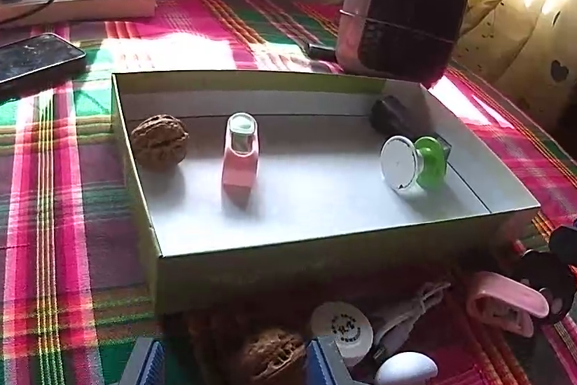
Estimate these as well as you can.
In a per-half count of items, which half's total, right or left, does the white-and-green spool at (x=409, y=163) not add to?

Left.

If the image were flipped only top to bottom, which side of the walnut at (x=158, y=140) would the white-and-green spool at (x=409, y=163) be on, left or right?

Right.

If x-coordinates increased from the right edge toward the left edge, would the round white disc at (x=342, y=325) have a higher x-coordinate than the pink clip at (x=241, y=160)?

No.

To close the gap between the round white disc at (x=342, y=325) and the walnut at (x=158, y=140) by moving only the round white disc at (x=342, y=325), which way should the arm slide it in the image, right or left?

Left.

